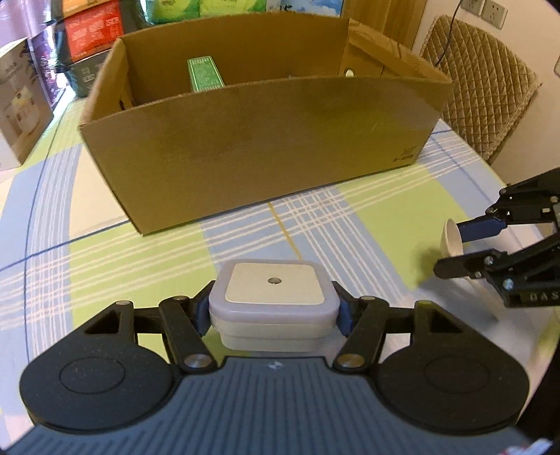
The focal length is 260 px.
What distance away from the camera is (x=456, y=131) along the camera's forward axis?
687 millimetres

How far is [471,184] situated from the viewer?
30.4 centimetres

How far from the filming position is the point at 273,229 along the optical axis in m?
0.239

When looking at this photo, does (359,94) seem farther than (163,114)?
Yes

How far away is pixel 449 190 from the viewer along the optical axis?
0.950ft

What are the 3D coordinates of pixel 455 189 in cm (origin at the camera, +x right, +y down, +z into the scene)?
(24.5, -4.5, 29.3)

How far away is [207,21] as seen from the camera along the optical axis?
9.76 inches

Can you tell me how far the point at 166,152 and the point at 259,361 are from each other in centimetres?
14.5

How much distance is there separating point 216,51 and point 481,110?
0.790 meters

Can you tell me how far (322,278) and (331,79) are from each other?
0.128 meters

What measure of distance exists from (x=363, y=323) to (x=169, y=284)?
171mm

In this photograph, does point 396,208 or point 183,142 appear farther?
point 396,208

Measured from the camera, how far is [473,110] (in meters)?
0.599

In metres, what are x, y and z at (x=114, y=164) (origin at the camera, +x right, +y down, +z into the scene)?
(-0.108, -0.039, 0.148)

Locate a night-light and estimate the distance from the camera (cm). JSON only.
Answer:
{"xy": [274, 298], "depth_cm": 11.1}

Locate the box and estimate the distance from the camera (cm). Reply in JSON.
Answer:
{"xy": [259, 147], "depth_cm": 18.9}

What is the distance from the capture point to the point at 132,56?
9.56 inches

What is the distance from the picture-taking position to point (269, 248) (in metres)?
0.229
